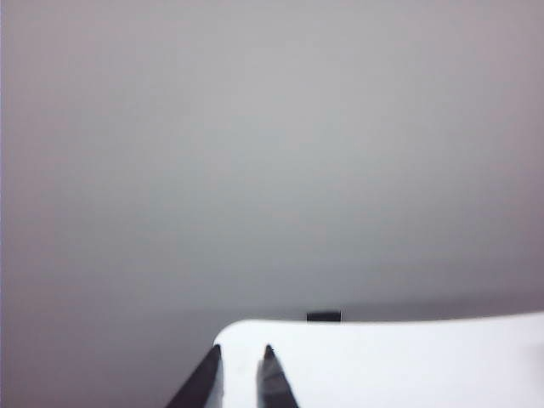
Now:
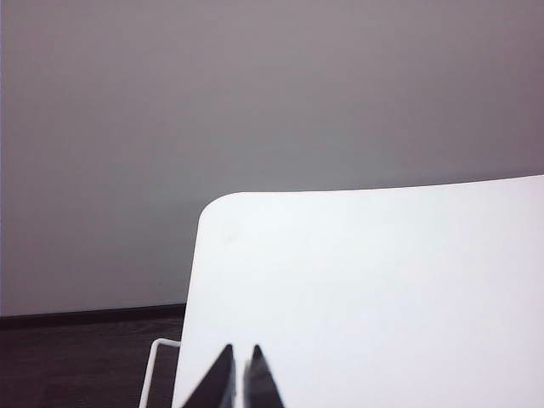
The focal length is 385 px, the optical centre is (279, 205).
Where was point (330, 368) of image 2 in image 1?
out of view
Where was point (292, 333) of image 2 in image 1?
out of view
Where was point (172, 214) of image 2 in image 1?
[178, 322]
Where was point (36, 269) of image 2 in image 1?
[39, 371]
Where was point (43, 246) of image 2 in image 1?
[51, 349]
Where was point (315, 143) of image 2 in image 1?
[316, 262]
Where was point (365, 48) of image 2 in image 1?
[360, 188]
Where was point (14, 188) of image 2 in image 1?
[35, 293]
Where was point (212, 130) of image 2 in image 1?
[223, 248]
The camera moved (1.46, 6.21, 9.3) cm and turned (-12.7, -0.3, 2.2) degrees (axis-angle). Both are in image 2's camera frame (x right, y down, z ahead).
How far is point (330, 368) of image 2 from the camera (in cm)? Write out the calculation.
Match in image 1: out of view, so can't triangulate
Depth ≈ 29.7 cm
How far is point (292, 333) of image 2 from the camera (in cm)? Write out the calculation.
Match in image 1: out of view, so can't triangulate
Depth ≈ 32.3 cm
